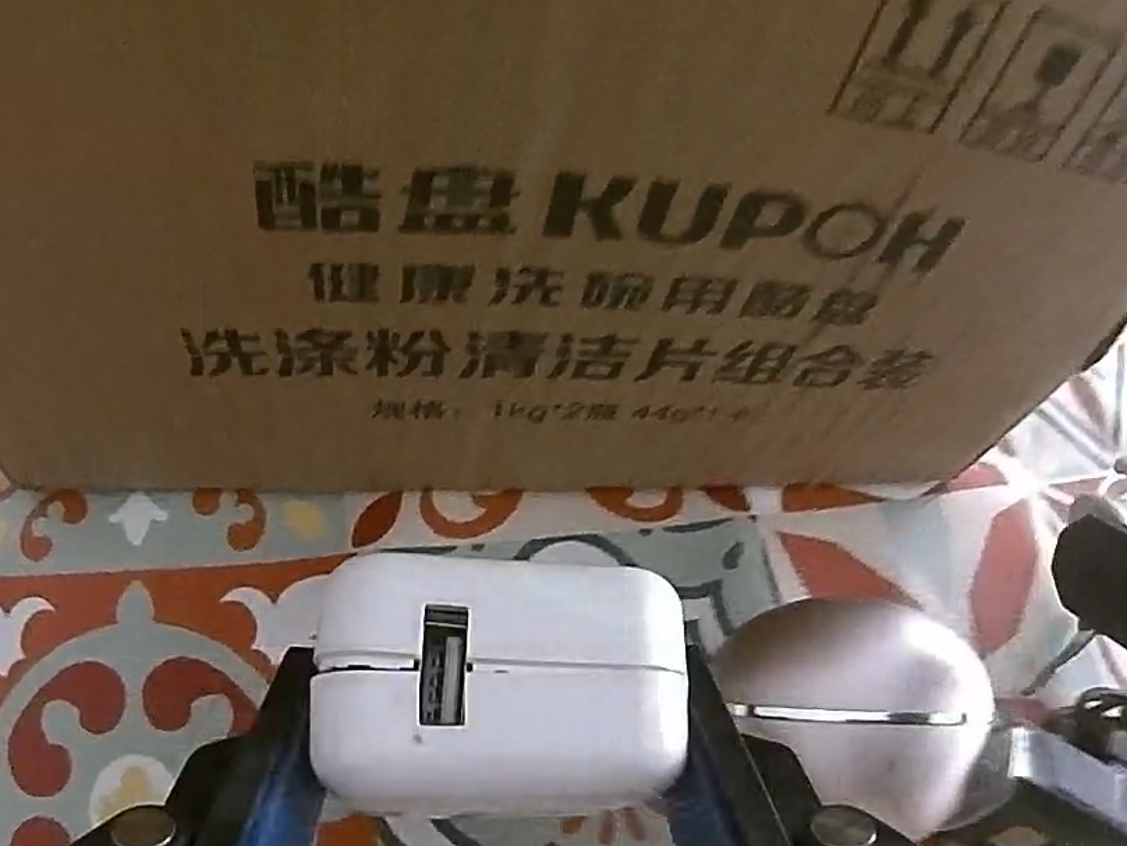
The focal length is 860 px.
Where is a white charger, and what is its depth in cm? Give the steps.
Pixel: (465, 685)
Opposite edges: (312, 679), (685, 694)
Span in pixels = sqrt((685 - 312)^2 + (694 - 679)^2) = 373 px
True span ≈ 4.3 cm
Distance from the camera = focal length * true span / span in pixels = 860 * 4.3 / 373 = 9.9 cm
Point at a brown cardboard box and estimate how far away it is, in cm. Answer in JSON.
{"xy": [326, 55], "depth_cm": 8.6}
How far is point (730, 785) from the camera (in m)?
0.08
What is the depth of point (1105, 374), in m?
0.24
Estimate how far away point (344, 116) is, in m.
0.09
